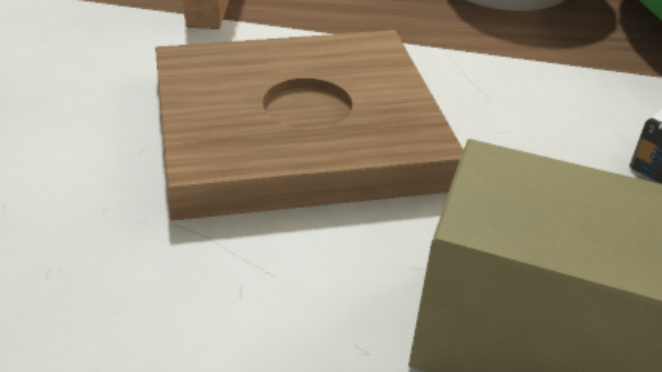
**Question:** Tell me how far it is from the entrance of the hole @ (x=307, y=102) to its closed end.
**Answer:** 0.4 cm

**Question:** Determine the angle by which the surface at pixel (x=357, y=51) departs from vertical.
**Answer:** 90 degrees

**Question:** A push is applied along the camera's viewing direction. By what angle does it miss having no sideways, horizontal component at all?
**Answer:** 50 degrees

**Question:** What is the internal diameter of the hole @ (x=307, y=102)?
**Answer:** 3.0 cm

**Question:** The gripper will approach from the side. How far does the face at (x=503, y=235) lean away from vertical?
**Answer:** 90 degrees

